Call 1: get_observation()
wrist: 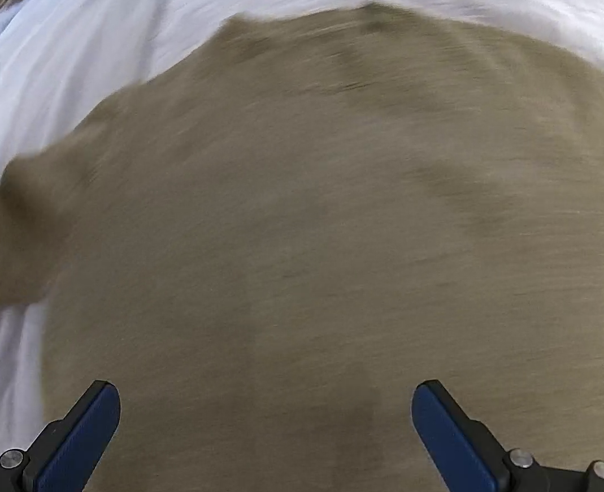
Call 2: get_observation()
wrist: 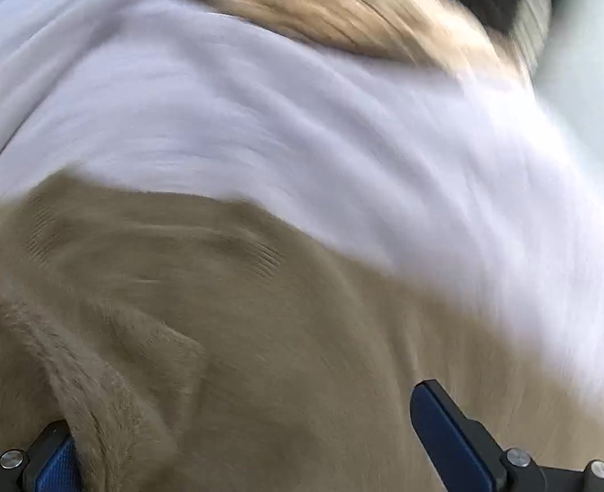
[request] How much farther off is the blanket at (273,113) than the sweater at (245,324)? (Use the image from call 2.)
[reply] 7.5 cm
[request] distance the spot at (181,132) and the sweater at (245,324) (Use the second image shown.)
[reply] 14.0 cm
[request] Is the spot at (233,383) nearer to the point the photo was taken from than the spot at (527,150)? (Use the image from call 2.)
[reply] yes
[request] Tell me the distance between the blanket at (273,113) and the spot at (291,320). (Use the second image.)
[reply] 14.3 cm
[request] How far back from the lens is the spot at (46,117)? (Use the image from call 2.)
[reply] 21.2 cm
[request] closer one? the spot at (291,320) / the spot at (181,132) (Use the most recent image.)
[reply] the spot at (291,320)
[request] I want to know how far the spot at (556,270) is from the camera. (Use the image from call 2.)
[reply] 21.6 cm
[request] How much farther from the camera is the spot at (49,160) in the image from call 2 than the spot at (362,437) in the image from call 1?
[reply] 5.4 cm
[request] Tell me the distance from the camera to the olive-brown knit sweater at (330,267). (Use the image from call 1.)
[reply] 16.8 cm
